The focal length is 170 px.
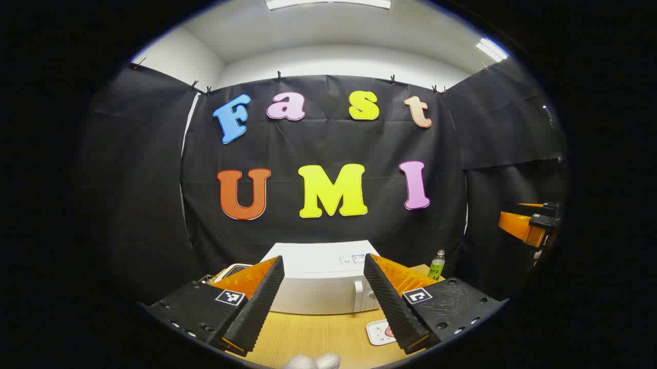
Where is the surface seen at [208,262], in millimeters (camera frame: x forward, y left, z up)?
(718, 738, -533)

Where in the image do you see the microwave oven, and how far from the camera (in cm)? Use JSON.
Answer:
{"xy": [321, 284], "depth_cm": 37.9}

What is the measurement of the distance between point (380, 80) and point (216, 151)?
119.8cm

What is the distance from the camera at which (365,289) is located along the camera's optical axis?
39.9cm

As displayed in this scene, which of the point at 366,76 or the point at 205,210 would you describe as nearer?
the point at 205,210

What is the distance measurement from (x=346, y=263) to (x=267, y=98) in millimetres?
1068

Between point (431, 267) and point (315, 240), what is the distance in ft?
1.956

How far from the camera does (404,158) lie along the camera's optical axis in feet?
2.797

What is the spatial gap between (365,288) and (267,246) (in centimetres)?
58.2

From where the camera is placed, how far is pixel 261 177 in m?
0.815

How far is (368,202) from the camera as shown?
84.9 cm

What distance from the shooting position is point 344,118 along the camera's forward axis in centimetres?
86.9

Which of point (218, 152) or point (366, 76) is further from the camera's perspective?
point (366, 76)

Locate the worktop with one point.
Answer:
(318, 335)

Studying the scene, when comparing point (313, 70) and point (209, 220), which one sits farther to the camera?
point (313, 70)

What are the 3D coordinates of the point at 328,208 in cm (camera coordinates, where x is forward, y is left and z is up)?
(84.0, -0.5, -12.7)

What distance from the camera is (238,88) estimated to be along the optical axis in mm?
811

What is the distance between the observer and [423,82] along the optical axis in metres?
0.895

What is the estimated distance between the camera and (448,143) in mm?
801
